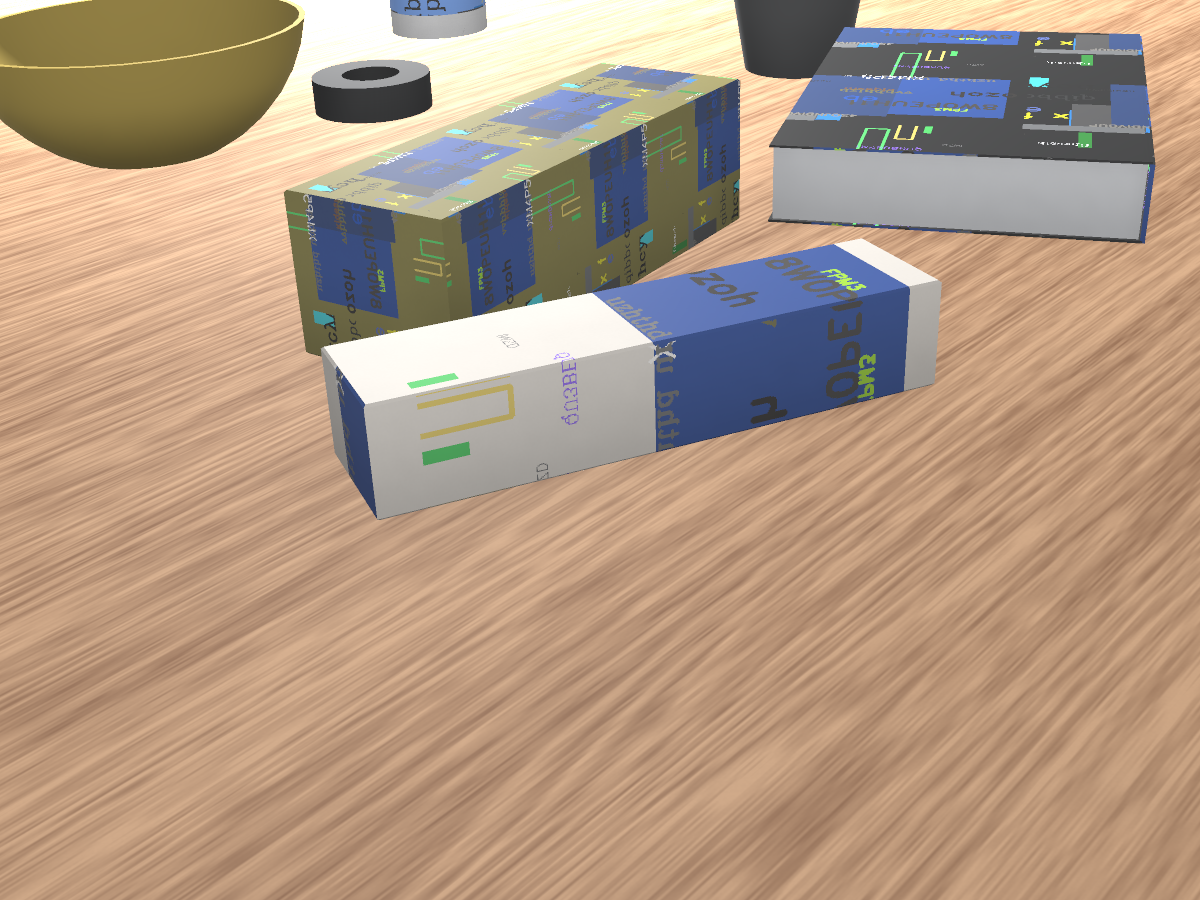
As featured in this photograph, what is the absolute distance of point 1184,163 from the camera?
705 millimetres

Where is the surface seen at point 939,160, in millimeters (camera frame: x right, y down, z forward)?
(140, -120, 625)

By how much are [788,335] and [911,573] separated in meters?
0.100

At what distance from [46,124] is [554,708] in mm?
489

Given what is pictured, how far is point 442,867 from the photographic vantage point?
312 millimetres

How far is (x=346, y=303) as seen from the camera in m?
0.525

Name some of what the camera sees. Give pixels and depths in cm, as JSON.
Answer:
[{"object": "bowl", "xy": [147, 93], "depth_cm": 70.3}, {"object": "box", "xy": [518, 204], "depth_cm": 51.8}]

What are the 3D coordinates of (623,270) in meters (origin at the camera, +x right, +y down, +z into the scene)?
(0.009, -0.070, 0.587)

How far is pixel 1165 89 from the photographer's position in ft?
2.690

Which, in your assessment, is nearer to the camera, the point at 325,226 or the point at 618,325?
the point at 618,325

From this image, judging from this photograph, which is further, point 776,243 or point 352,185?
point 776,243

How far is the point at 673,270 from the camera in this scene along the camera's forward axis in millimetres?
608

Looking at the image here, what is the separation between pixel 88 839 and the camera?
1.063 ft

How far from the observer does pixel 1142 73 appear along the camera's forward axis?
720 mm

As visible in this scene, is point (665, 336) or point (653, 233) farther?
point (653, 233)

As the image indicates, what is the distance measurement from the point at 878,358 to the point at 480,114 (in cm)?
20.2

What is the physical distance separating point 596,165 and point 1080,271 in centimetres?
19.6

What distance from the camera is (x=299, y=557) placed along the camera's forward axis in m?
0.423
